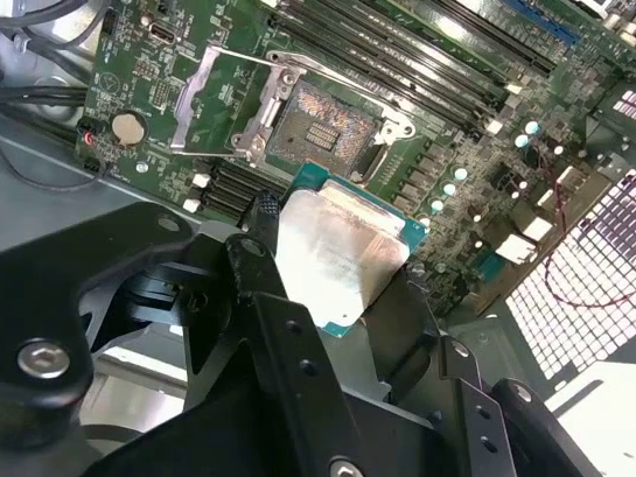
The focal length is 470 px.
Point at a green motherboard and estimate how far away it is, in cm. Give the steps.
Position in the image: (452, 107)
Edges: (79, 158), (589, 158)
Apparent size = 589 − 79 = 510 px
Physical size ≈ 33.5 cm
Distance = focal length × physical size ÷ apparent size = 470 × 33.5 ÷ 510 = 30.9 cm
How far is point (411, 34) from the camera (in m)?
0.260
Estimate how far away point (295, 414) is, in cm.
6.8
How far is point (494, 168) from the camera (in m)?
0.307
